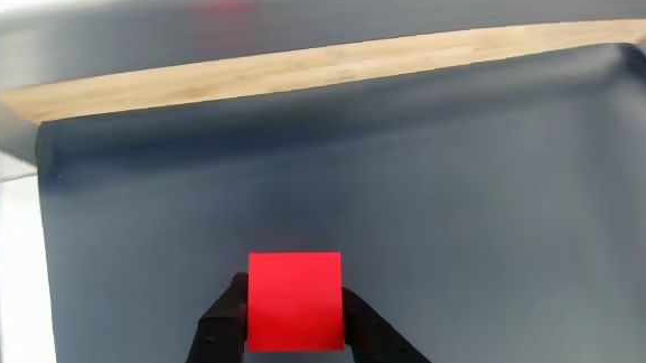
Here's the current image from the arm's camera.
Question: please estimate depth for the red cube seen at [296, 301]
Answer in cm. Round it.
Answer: 11

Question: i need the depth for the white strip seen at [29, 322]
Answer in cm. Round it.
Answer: 14

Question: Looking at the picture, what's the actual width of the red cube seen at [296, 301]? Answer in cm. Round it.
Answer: 4

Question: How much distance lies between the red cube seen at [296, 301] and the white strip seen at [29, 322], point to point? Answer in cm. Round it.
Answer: 13

